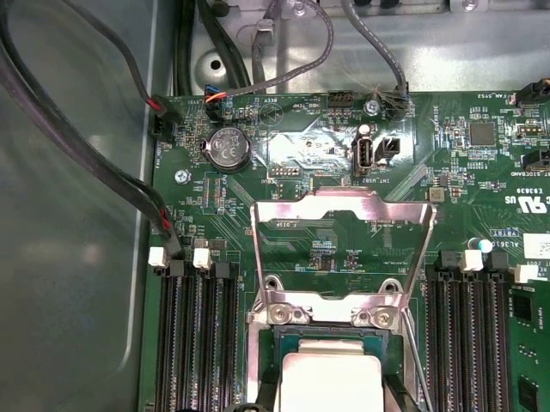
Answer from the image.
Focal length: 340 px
What is the distance between the camera and pixel x=4, y=196?
91mm
Checking: how far is pixel x=510, y=223 from my camera right now?
157mm
Figure out whether pixel x=163, y=234 or pixel x=479, y=56 is nearer the camera.
Pixel x=163, y=234
Depth of pixel x=25, y=105 from the viewer?
84mm
